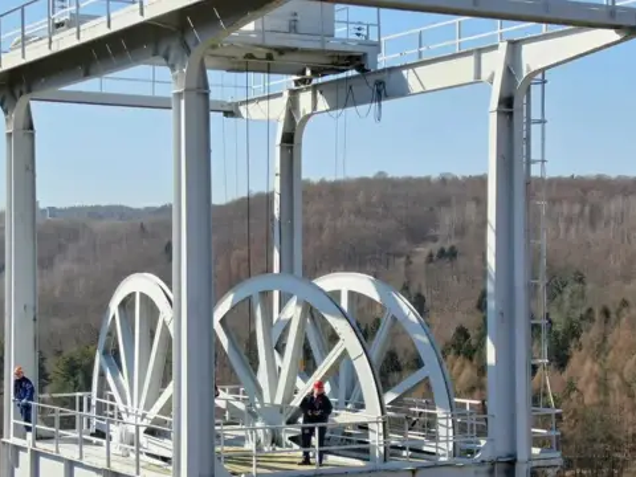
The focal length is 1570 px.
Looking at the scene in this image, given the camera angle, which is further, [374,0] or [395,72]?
[395,72]

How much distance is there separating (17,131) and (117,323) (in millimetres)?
4002

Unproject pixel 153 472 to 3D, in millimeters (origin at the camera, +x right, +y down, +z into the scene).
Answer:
(-2449, 3472, 23211)

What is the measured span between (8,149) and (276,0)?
419 inches

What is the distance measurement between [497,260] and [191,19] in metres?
6.16

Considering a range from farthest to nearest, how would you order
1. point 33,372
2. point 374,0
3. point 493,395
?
point 33,372
point 493,395
point 374,0

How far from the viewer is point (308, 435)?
2430cm

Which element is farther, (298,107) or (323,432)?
(298,107)

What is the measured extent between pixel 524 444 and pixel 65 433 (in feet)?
27.5

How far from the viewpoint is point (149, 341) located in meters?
27.5

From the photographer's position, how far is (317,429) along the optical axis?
76.1ft

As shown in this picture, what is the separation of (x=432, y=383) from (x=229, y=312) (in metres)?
3.97

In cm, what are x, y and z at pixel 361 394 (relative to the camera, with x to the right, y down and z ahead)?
(80, 289, 2903)

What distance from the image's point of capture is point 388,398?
86.3 ft

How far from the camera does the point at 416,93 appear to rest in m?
26.5

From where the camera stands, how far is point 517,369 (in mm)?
23782

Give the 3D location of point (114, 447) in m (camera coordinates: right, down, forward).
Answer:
(-3.56, 3.65, 27.34)

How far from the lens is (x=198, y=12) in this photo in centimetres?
2105

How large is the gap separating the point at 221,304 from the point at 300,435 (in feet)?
9.20

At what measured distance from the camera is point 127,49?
2311 centimetres

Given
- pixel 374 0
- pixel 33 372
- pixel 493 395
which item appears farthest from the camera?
pixel 33 372

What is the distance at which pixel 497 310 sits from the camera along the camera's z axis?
937 inches
